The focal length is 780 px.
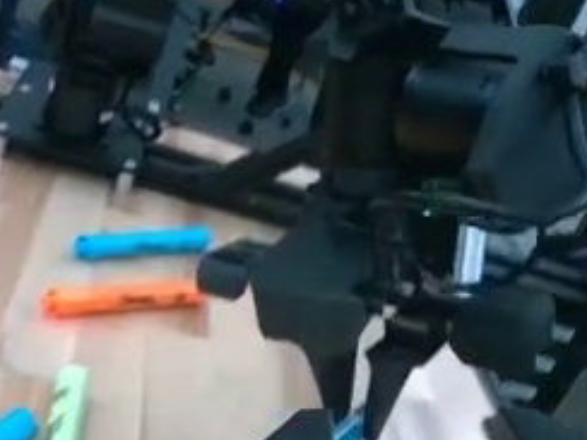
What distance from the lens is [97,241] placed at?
582 mm

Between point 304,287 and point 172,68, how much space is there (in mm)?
417

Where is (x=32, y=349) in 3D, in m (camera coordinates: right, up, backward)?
(-0.154, -0.078, -0.468)

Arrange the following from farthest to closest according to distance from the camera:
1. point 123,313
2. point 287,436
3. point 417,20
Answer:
point 123,313, point 417,20, point 287,436

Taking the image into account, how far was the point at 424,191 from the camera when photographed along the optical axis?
0.34 metres

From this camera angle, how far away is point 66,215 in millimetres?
630

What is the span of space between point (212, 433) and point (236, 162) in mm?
329

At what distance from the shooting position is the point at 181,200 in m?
0.73

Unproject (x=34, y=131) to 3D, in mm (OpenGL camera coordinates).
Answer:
(-220, 74, -696)

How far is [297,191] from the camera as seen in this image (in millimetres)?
797

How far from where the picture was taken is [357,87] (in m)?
0.35

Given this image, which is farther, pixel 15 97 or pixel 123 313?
pixel 15 97

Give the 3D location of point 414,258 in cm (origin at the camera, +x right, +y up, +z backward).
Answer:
(5.5, -1.8, -35.1)

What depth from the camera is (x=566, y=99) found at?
11.92 inches

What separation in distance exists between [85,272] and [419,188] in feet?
1.00

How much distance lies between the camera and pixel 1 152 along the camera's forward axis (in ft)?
2.24

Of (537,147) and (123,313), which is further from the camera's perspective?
(123,313)

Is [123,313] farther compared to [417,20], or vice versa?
[123,313]

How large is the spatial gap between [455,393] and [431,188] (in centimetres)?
31.3

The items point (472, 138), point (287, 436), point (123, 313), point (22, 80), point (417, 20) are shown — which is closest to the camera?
point (287, 436)

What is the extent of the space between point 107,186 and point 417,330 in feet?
1.33

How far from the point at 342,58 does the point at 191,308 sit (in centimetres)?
27.3

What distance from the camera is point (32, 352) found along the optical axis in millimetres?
466
